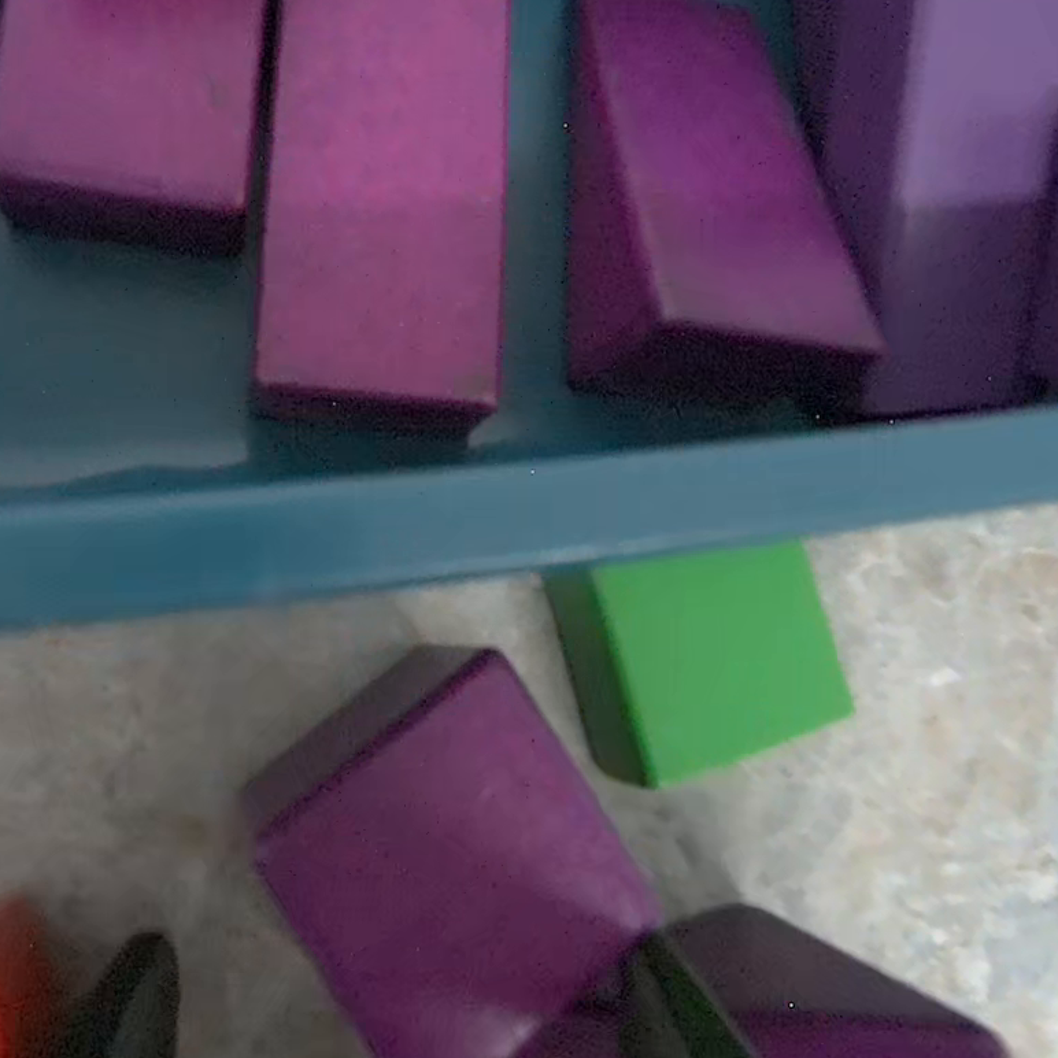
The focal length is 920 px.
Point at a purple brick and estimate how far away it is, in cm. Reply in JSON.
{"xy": [452, 879], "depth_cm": 8.7}
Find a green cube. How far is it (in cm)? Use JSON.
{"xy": [699, 639], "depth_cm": 10.8}
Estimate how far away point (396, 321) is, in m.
0.104
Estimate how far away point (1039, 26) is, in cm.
10.9
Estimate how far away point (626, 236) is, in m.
0.108
